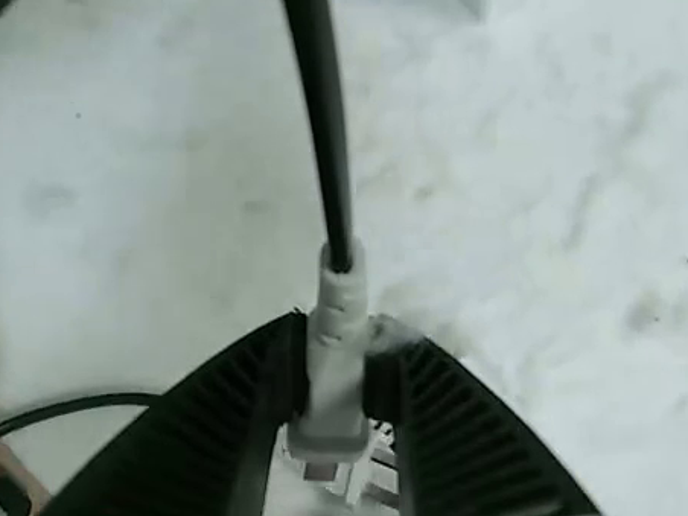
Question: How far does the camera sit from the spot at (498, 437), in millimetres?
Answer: 99 millimetres.

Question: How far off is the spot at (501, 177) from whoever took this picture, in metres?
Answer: 0.238 metres.

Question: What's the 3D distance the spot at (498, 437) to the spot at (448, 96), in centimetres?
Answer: 17.1 centimetres.

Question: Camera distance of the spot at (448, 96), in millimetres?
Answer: 247 millimetres.

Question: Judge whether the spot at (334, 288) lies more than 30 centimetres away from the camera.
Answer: No.

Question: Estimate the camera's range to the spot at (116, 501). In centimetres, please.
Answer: 8.6 centimetres.

